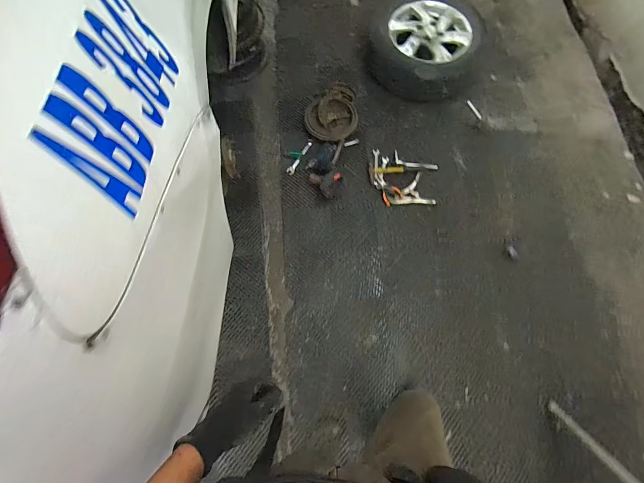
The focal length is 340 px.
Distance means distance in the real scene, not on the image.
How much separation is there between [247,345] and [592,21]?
7.707 ft

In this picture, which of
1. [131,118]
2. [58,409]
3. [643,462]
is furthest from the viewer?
[643,462]

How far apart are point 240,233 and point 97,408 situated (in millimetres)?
1061

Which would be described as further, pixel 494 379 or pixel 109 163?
pixel 494 379

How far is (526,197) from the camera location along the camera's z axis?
4.852 feet

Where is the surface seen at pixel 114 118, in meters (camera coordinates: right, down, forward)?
(-0.262, -0.156, 0.425)

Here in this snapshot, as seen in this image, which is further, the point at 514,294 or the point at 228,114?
the point at 228,114

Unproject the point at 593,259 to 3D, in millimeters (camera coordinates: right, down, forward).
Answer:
(1105, 75, 1369)

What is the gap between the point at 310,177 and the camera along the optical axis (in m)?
1.507

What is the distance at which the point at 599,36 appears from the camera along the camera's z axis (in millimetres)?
1746

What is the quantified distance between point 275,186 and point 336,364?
0.799m

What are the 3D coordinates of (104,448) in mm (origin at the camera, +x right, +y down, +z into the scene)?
(-264, 253, 410)

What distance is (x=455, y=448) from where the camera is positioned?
46.23 inches

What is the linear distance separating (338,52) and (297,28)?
27.3 cm

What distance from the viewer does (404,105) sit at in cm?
167.1

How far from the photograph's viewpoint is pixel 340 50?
1.965m

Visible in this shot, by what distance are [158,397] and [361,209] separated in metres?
1.117

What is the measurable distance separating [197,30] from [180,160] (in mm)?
270

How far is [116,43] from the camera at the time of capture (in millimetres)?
440

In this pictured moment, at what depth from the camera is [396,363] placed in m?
1.278

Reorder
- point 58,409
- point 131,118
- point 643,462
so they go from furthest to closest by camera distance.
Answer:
point 643,462 → point 131,118 → point 58,409

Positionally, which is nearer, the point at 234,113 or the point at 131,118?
the point at 131,118

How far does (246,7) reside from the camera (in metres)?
1.447
